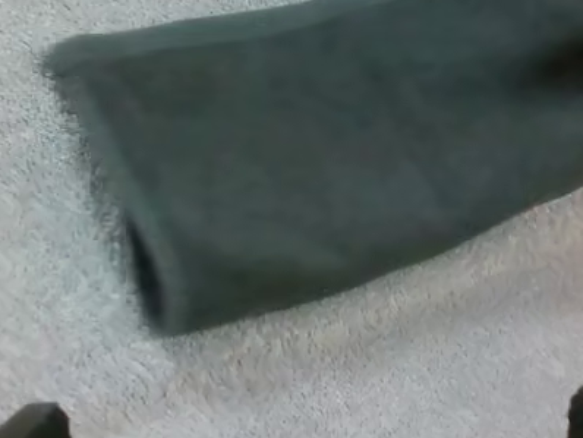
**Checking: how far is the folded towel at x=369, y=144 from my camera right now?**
About 420mm from the camera.

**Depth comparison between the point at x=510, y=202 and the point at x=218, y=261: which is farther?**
Looks like the point at x=510, y=202.

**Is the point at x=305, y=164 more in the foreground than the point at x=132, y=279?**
No

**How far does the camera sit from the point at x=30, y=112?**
That's 353mm.

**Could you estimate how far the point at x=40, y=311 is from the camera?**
That's 329mm.

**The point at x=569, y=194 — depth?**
I'd say 470mm.

